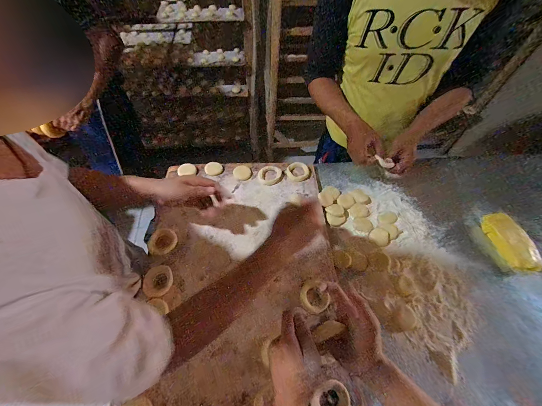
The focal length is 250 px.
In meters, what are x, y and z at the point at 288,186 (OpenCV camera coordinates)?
(0.051, -0.049, 0.712)

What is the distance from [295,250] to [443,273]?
356 millimetres

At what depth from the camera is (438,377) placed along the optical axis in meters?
0.466

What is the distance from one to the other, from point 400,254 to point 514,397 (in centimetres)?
30.2

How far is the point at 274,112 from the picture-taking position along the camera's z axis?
1614 mm

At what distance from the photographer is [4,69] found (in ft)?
2.364

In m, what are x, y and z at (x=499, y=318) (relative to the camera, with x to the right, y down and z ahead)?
(0.499, 0.252, 0.538)

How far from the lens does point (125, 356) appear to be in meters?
0.285

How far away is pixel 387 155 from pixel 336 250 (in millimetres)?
293

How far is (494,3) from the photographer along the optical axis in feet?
1.734

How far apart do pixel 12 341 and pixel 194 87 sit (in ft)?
5.251

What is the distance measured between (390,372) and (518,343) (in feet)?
1.199

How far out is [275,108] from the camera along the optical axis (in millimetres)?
1592

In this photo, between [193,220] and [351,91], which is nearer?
[193,220]

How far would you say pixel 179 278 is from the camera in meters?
0.539

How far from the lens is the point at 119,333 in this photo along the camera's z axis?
0.287 metres

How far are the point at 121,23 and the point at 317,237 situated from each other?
168.7cm

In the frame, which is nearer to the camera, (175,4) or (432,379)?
(432,379)

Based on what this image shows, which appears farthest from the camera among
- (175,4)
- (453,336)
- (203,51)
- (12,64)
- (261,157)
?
(261,157)

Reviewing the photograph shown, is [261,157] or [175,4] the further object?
[261,157]

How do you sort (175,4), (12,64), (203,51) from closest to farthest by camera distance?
(12,64) → (175,4) → (203,51)

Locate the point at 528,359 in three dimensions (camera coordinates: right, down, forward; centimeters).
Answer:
(51.5, 31.2, 49.2)

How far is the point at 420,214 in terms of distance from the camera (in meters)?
0.671
